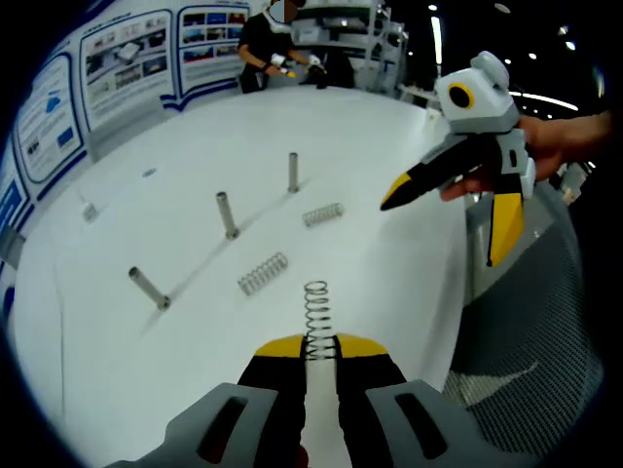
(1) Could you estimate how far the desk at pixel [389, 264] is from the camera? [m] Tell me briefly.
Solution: The z-distance from the camera to the desk at pixel [389, 264] is 0.217 m.
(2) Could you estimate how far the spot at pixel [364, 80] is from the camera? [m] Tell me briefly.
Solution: The z-distance from the camera to the spot at pixel [364, 80] is 1.759 m.
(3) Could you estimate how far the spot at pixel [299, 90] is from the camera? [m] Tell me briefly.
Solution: The z-distance from the camera to the spot at pixel [299, 90] is 1.108 m.
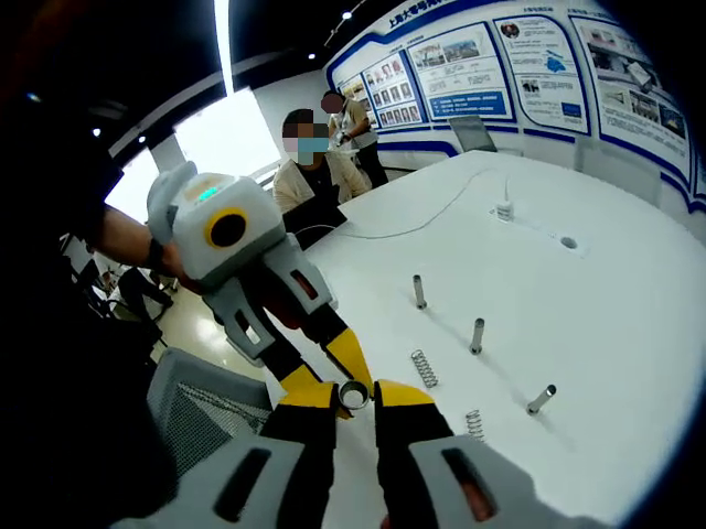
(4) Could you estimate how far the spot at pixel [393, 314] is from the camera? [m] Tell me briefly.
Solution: The z-distance from the camera to the spot at pixel [393, 314] is 0.356 m.
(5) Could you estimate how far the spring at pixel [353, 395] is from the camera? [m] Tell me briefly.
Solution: The z-distance from the camera to the spring at pixel [353, 395] is 0.133 m.
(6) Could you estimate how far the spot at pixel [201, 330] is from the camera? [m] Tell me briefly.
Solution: The z-distance from the camera to the spot at pixel [201, 330] is 1.910 m.
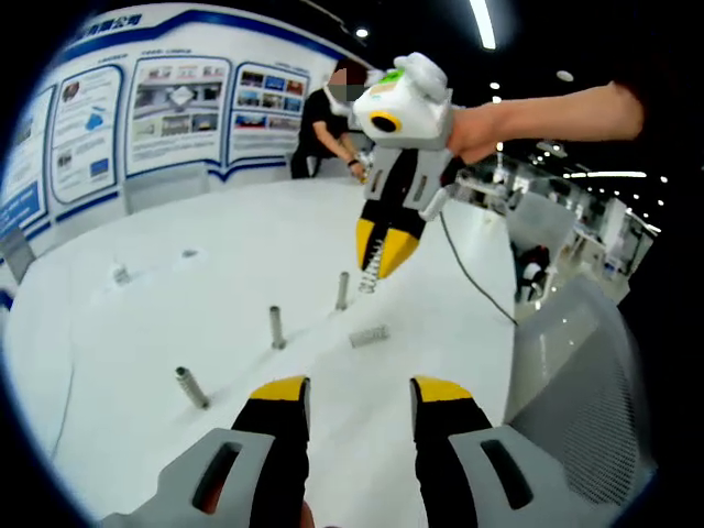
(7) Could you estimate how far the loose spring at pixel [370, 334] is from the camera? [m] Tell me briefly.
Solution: The z-distance from the camera to the loose spring at pixel [370, 334] is 0.286 m.
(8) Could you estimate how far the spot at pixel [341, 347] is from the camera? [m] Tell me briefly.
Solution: The z-distance from the camera to the spot at pixel [341, 347] is 0.275 m.
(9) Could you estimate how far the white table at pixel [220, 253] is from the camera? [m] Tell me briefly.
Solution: The z-distance from the camera to the white table at pixel [220, 253] is 0.429 m.
